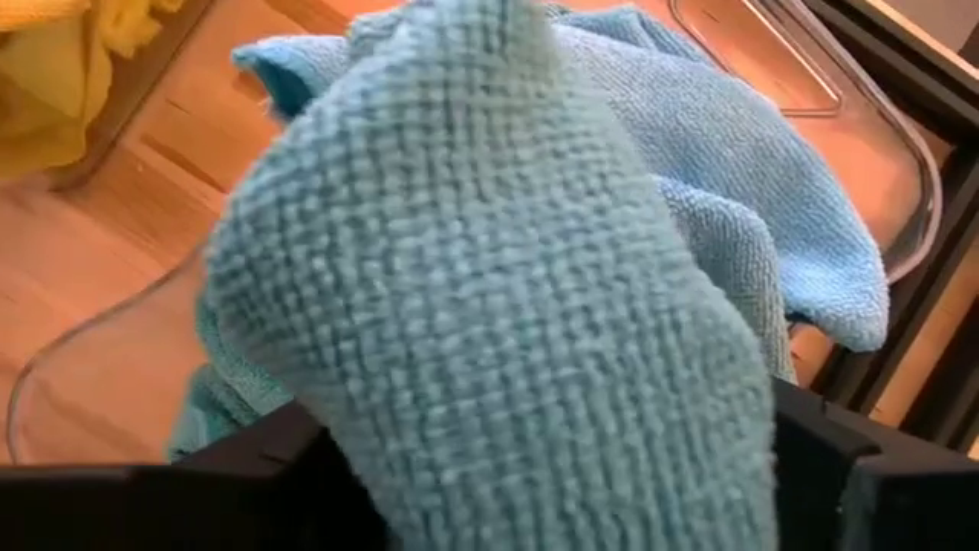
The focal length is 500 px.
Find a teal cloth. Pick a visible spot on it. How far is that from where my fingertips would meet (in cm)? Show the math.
Where the fingertips would meet: pixel (545, 362), depth ~ 10.9 cm
Teal cloth: pixel (505, 337), depth ~ 5.6 cm
Forward = object depth - fingertip depth = 5.6 - 10.9 = -5.3 cm
Right of the fingertips ~ -1.0 cm
Down from the fingertips ~ -1.2 cm
Straight-line distance = sqrt(forward**2 + right**2 + down**2) = sqrt((-5.3)**2 + (-1.0)**2 + (-1.2)**2) = 5.5 cm
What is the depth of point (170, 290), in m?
0.24
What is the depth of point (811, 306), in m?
0.14
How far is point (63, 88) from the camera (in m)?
0.20
